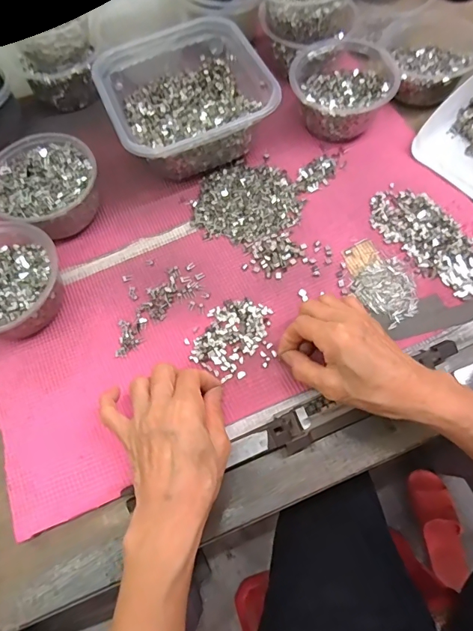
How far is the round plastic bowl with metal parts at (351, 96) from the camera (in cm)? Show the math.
Opposite edges: (289, 81), (400, 81)
Physical span: about 12.9 cm
Span in the image = 400 - 289 = 111 px
Focal length: about 420 px
Distance from the camera = focal length * physical span / span in the image = 420 * 12.9 / 111 = 48.8 cm
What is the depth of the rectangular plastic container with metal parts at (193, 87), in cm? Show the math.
Opposite edges: (114, 130), (268, 67)
Physical span: about 19.2 cm
Span in the image = sqrt((268 - 114)^2 + (130 - 67)^2) = 166 px
Distance from the camera = focal length * physical span / span in the image = 420 * 19.2 / 166 = 48.6 cm
